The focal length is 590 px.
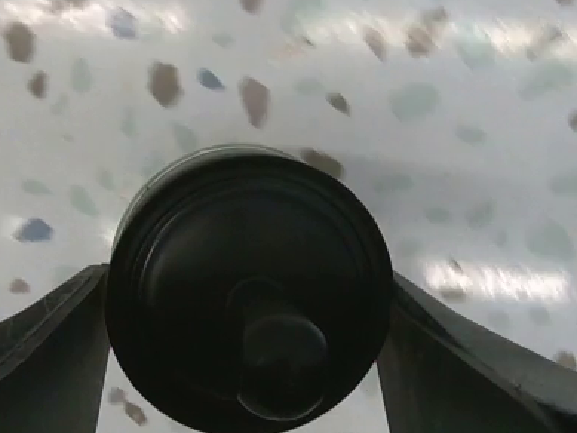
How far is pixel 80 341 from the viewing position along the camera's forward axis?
0.364ft

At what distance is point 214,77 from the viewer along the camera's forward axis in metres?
0.250

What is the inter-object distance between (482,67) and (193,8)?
12.2 centimetres

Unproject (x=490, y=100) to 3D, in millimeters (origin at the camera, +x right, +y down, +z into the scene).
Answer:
(81, -47, 241)

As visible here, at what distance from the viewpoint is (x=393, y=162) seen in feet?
0.819

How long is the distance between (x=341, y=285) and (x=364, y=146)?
0.452 ft

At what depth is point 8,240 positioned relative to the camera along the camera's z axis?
276 mm

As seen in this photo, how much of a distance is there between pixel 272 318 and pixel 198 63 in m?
0.179

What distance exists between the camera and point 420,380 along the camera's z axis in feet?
0.351

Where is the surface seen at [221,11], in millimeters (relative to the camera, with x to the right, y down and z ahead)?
(-28, -87, 244)

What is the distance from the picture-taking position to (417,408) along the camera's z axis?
0.108m

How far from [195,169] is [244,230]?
0.053 feet

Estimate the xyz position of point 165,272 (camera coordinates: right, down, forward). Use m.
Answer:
(-0.025, 0.011, 0.117)

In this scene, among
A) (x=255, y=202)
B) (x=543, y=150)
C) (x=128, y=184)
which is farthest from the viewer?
(x=128, y=184)

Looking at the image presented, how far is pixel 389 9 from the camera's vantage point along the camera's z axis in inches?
9.35

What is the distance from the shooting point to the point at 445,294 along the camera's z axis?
0.259 metres

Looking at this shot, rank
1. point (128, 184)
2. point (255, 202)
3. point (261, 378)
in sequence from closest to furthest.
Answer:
1. point (261, 378)
2. point (255, 202)
3. point (128, 184)

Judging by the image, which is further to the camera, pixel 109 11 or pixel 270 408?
pixel 109 11

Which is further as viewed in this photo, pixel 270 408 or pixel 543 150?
pixel 543 150

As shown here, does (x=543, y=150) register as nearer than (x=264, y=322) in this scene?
No

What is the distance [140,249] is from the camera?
11.8cm

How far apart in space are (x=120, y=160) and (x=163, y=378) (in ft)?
0.529
